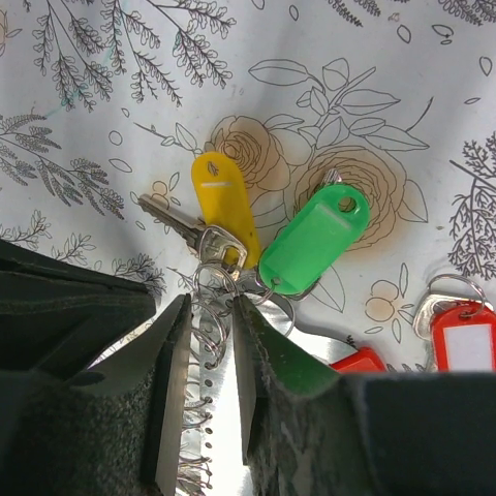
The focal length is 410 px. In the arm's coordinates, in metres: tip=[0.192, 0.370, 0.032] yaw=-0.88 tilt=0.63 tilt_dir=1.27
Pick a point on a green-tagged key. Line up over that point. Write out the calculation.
Green-tagged key: at (333, 219)
Going straight down, the gripper lands at: (229, 283)
Gap right in the picture ≈ 0.038 m
Gap up in the picture ≈ 0.031 m
Picture right, in the arm's axes = (cos(yaw), sin(yaw)) = (cos(-0.88), sin(-0.88)) = (0.637, -0.771)
Picture up, in the arm's axes = (-sin(yaw), cos(yaw)) = (0.771, 0.637)
Move = gap right × picture right + gap up × picture up = 0.038 × (0.637, -0.771) + 0.031 × (0.771, 0.637) = (0.048, -0.010) m
New position = tip + move = (0.192, 0.370) + (0.048, -0.010) = (0.240, 0.360) m
Distance to move = √(0.048² + (-0.010)²) = 0.049 m
Lined up already (within 0.02 m)? 0.049 ≥ 0.02, so no
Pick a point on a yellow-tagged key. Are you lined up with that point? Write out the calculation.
Yellow-tagged key: at (218, 183)
Going straight down, the gripper lands at: (229, 283)
Gap right in the picture ≈ -0.003 m
Gap up in the picture ≈ 0.042 m
Picture right, in the arm's axes = (cos(yaw), sin(yaw)) = (cos(-0.88), sin(-0.88)) = (0.637, -0.771)
Picture up, in the arm's axes = (-sin(yaw), cos(yaw)) = (0.771, 0.637)
Move = gap right × picture right + gap up × picture up = -0.003 × (0.637, -0.771) + 0.042 × (0.771, 0.637) = (0.030, 0.029) m
New position = tip + move = (0.192, 0.370) + (0.030, 0.029) = (0.222, 0.399) m
Distance to move = √(0.030² + 0.029²) = 0.042 m
Lined up (within 0.02 m)? 0.042 ≥ 0.02, so no
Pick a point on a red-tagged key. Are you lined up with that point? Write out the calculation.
Red-tagged key: at (466, 333)
Going straight down, the gripper lands at: (229, 283)
Gap right in the picture ≈ 0.087 m
Gap up in the picture ≈ -0.006 m
Picture right, in the arm's axes = (cos(yaw), sin(yaw)) = (cos(-0.88), sin(-0.88)) = (0.637, -0.771)
Picture up, in the arm's axes = (-sin(yaw), cos(yaw)) = (0.771, 0.637)
Move = gap right × picture right + gap up × picture up = 0.087 × (0.637, -0.771) + (-0.006) × (0.771, 0.637) = (0.051, -0.071) m
New position = tip + move = (0.192, 0.370) + (0.051, -0.071) = (0.243, 0.299) m
Distance to move = √(0.051² + (-0.071)²) = 0.087 m
Lined up (within 0.02 m)? 0.087 ≥ 0.02, so no
